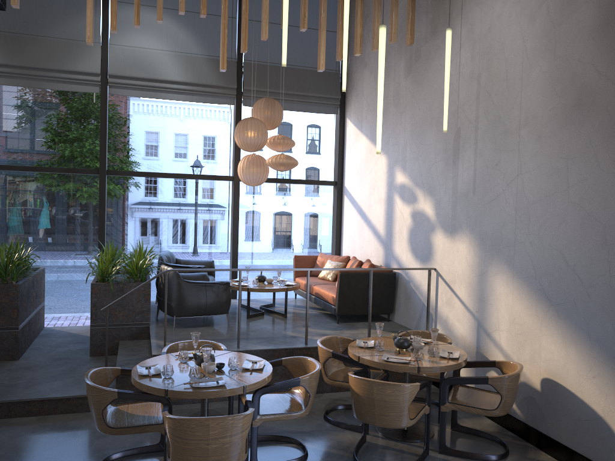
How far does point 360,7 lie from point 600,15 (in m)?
2.91

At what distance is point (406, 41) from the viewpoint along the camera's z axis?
663 cm

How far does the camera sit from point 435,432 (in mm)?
4971

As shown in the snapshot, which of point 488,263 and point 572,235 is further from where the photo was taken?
point 488,263

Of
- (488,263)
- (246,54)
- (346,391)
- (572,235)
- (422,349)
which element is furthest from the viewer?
(246,54)

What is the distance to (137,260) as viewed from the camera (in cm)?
673

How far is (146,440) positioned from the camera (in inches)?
182

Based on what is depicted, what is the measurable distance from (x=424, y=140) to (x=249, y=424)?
444cm

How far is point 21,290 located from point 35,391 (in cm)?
157

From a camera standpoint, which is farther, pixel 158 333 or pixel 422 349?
pixel 158 333

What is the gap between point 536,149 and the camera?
4.80 metres

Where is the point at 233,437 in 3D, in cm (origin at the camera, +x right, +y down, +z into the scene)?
(-46, 128, 330)

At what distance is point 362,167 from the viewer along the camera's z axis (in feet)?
28.0

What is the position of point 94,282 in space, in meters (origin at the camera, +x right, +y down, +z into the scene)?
(-2.61, 0.64, 6.53)

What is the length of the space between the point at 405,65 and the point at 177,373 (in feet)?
16.8

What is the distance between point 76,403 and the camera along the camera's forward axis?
17.0ft

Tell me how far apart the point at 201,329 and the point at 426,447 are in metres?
3.17

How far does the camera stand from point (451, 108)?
6.12 m

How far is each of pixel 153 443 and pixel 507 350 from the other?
11.0ft

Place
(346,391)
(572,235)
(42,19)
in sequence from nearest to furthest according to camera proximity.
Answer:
(572,235)
(346,391)
(42,19)

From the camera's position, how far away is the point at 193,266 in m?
7.63

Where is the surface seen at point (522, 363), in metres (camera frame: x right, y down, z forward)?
(1.99, 1.23, 4.92)

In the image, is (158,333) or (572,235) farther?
(158,333)
